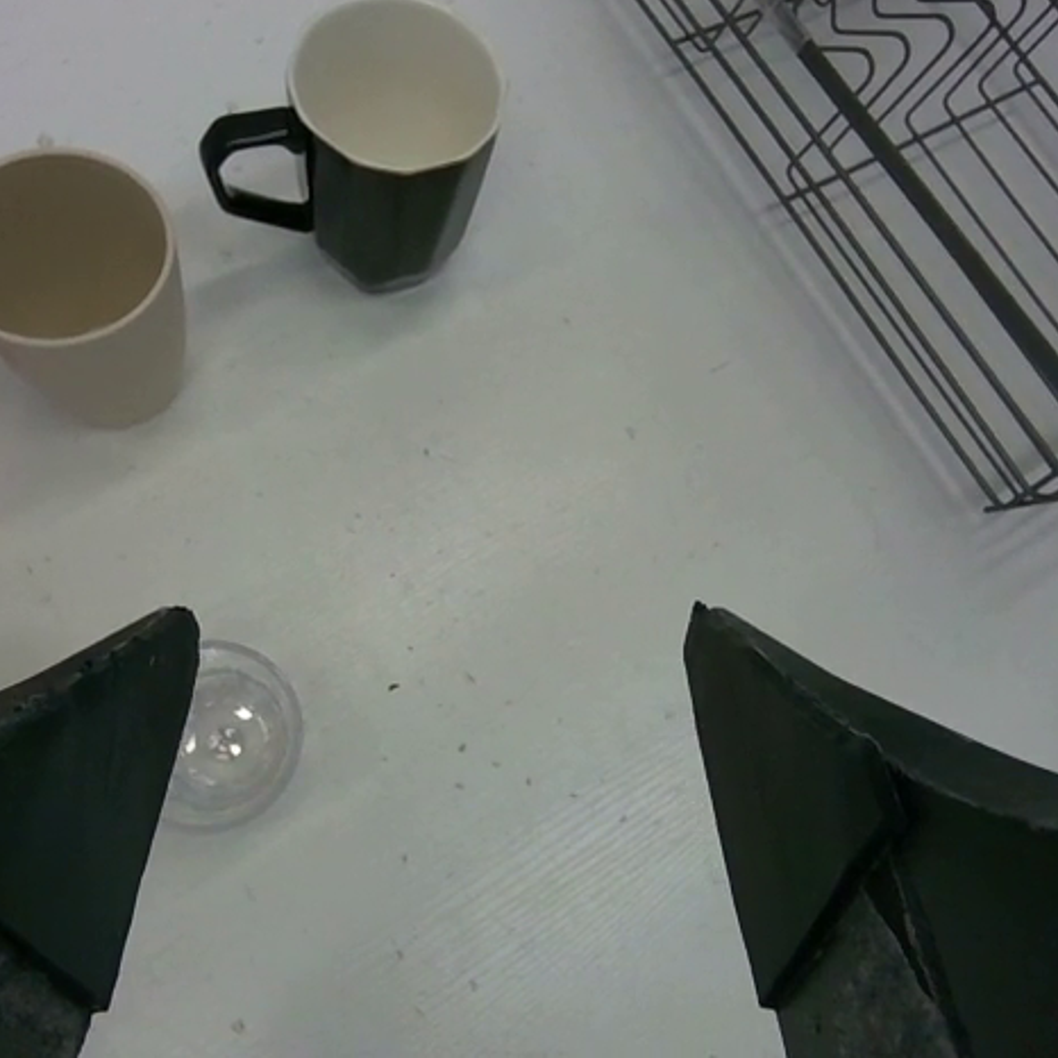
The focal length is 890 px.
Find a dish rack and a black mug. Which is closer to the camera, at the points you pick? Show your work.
Dish rack: pixel (959, 132), depth ≈ 52.2 cm
Black mug: pixel (393, 87), depth ≈ 34.6 cm
Compare the depths: 34.6 < 52.2
Closer: black mug
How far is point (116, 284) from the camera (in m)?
0.366
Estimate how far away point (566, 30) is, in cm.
49.4
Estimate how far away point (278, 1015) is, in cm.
34.1
